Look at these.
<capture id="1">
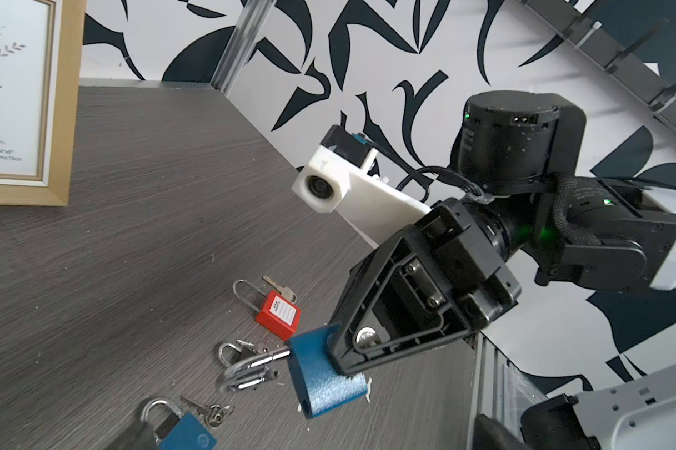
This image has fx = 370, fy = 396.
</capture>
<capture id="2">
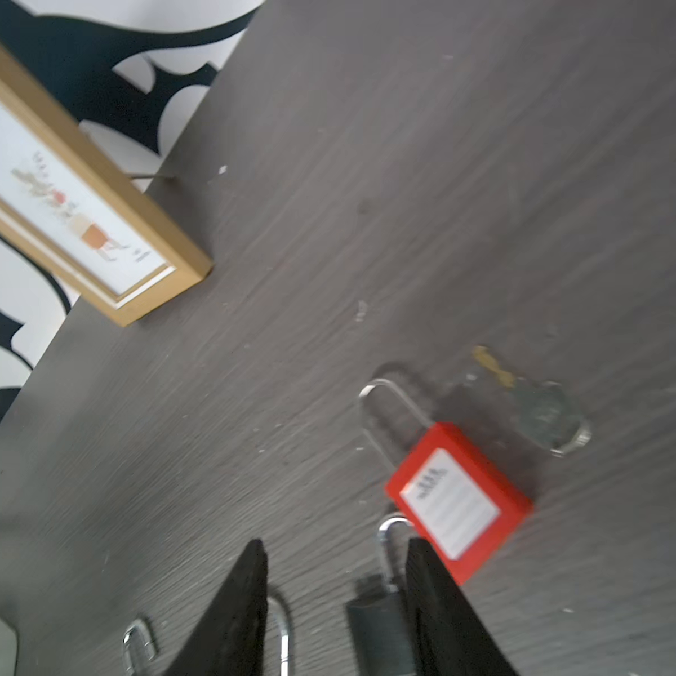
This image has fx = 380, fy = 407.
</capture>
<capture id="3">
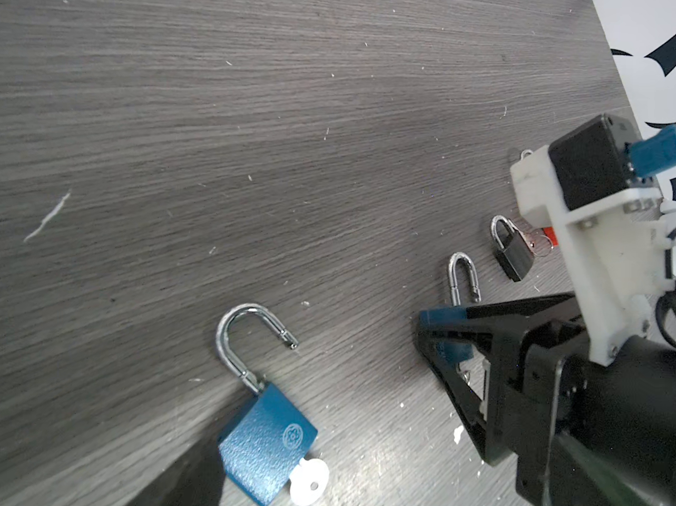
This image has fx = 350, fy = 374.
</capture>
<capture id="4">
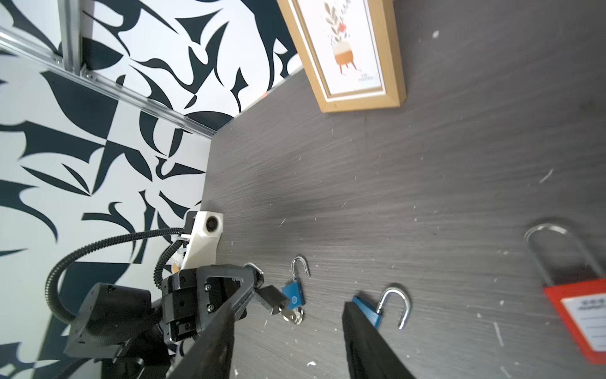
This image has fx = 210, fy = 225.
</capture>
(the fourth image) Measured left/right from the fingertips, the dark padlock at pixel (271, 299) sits 1.6 centimetres left.
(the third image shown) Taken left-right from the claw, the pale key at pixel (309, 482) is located 3.4 centimetres left.
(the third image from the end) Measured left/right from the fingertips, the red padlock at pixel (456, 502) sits 4.8 centimetres right.
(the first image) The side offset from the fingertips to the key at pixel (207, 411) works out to 8.9 centimetres left.
